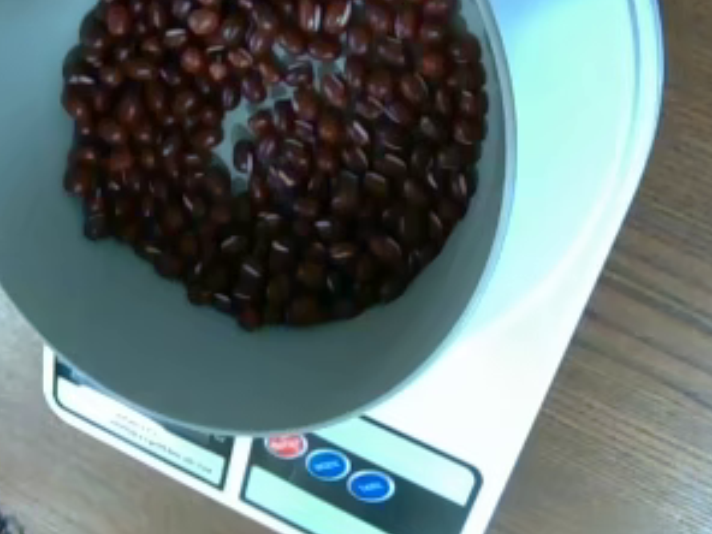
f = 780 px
Question: please estimate depth for the surface at (669, 169)
Write numbers in words.
Answer: one hundred ninety-four millimetres

Question: Compare the depth of the surface at (294, 347) and the surface at (99, 458); which is closer to the camera?
Answer: the surface at (294, 347)

Question: Along the viewing direction, how far away is the surface at (451, 68)? Write numbers in words.
Answer: one hundred fifty-nine millimetres

Question: Between the surface at (294, 347) and the surface at (669, 169), how far is it? Write numbers in words.
Answer: one hundred four millimetres

